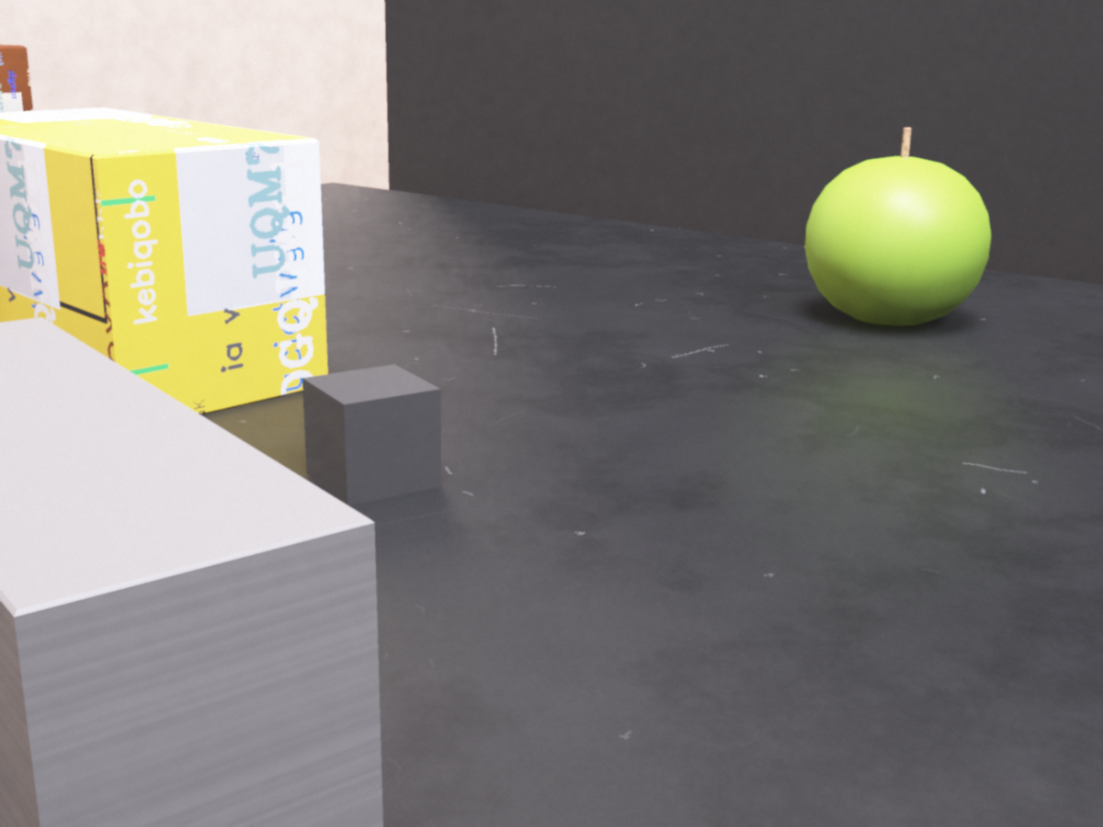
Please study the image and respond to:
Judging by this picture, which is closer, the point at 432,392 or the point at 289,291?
the point at 432,392

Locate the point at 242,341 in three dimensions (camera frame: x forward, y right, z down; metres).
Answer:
(0.346, -0.084, -0.020)

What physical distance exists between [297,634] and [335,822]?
0.03m

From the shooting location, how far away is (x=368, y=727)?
5.60 inches

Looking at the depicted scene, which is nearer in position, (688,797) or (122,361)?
(688,797)

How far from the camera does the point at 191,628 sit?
125 millimetres

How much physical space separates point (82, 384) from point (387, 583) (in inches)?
3.29

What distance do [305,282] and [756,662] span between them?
189 millimetres

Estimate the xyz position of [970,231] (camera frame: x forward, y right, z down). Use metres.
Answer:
(0.423, 0.139, -0.060)

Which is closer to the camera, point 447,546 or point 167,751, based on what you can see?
point 167,751

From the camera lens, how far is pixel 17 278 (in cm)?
35.4

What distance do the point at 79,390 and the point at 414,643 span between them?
0.249 ft

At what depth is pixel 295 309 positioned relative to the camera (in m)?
0.36

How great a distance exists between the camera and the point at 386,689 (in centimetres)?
20.9

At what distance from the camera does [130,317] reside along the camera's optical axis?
1.054 feet

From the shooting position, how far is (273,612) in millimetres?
131

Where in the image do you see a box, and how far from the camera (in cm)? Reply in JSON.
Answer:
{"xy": [168, 248], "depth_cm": 32.4}

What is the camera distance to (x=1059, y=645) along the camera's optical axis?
0.23 m
